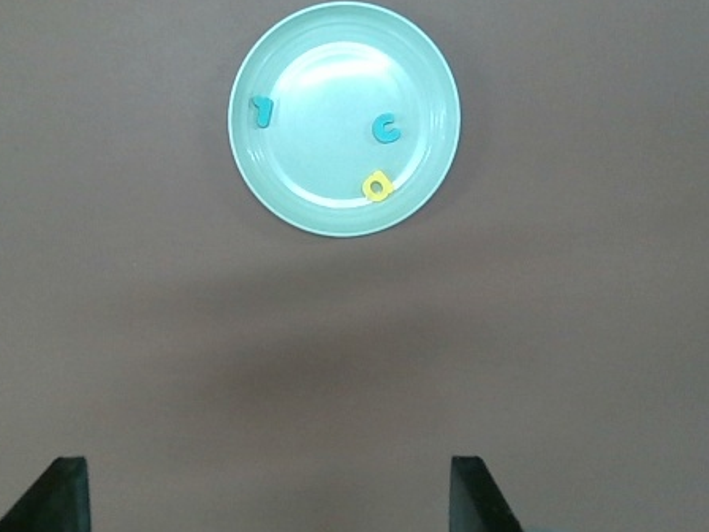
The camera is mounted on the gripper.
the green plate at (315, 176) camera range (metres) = 0.544
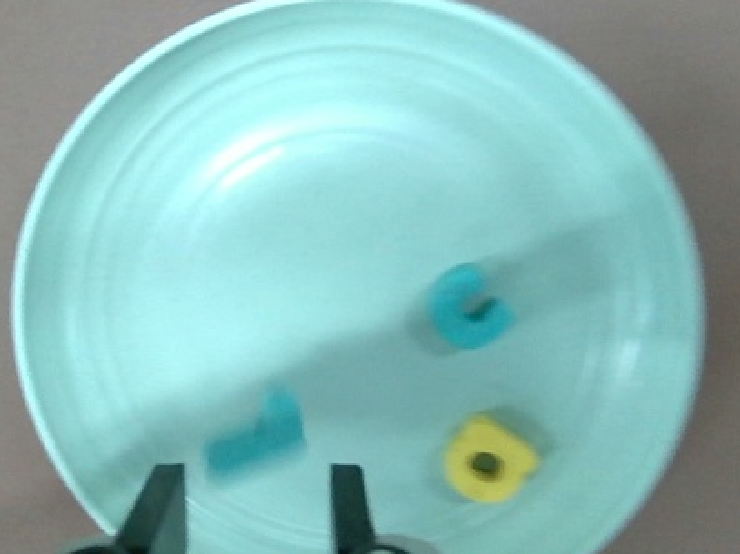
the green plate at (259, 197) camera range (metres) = 0.214
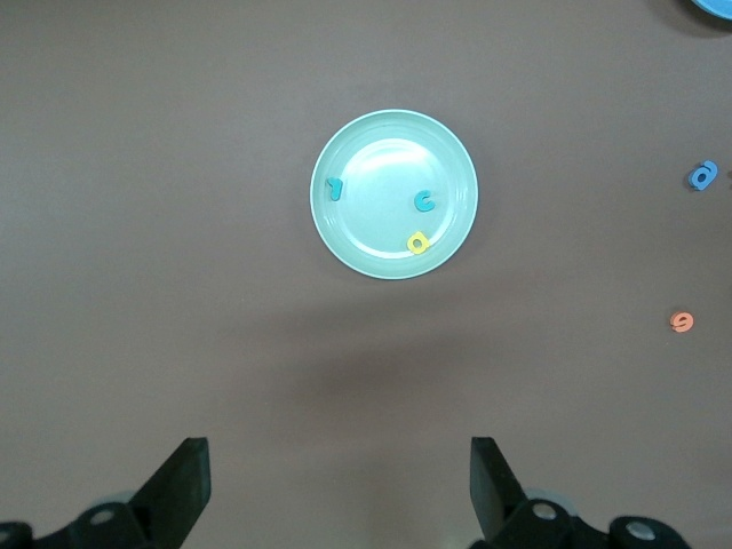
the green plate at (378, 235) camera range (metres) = 0.548
